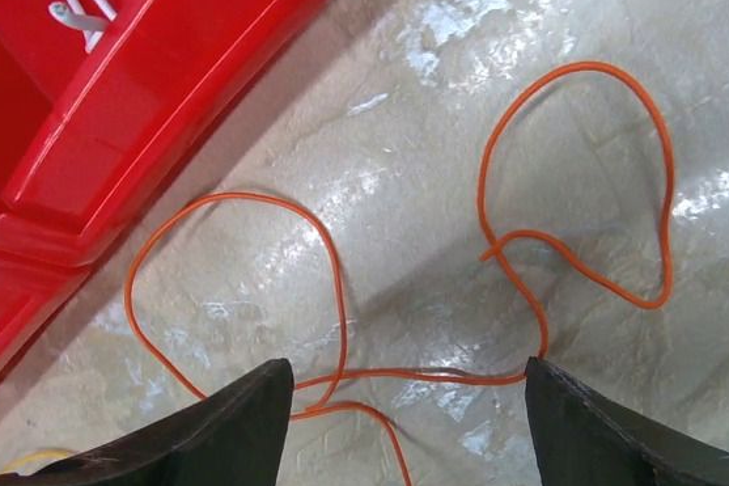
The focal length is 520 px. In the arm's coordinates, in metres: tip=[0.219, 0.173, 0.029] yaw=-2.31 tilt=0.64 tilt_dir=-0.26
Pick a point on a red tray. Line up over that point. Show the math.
Red tray: at (85, 131)
Spot straight below the gripper: (426, 349)
Offset right in the image: about -0.070 m
Offset up in the image: about 0.066 m
Image right, in the arm's axes = (cos(yaw), sin(yaw)) = (cos(-2.31), sin(-2.31)) = (-0.674, -0.739)
Image up, in the arm's axes = (-sin(yaw), cos(yaw)) = (0.739, -0.674)
Move = offset right * image right + offset up * image up = -0.070 * (-0.674, -0.739) + 0.066 * (0.739, -0.674) = (0.096, 0.007) m
Goal = tip + move = (0.219, 0.173) + (0.096, 0.007) = (0.315, 0.180) m
Length of the move = sqrt(0.096^2 + 0.007^2) = 0.096 m
Lined up before moving (within 0.02 m)? 0.096 >= 0.02, so no
